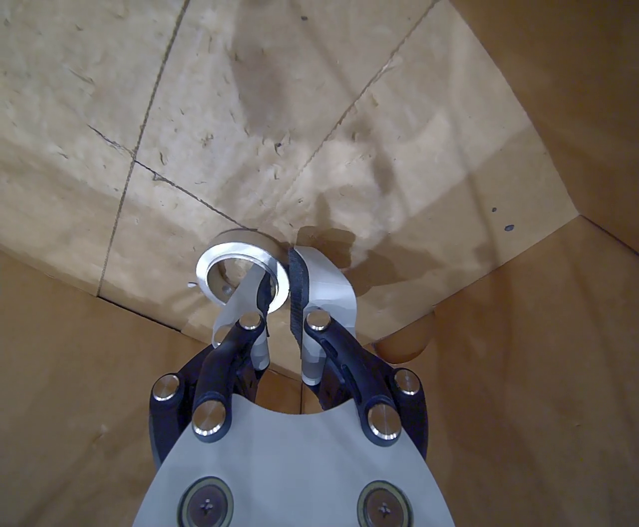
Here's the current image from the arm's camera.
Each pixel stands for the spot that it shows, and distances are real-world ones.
pixel (369, 253)–pixel (258, 290) distance:
62 mm
sensor-to-pixel (369, 253) distance:
127 mm
depth at pixel (258, 290):
98 mm
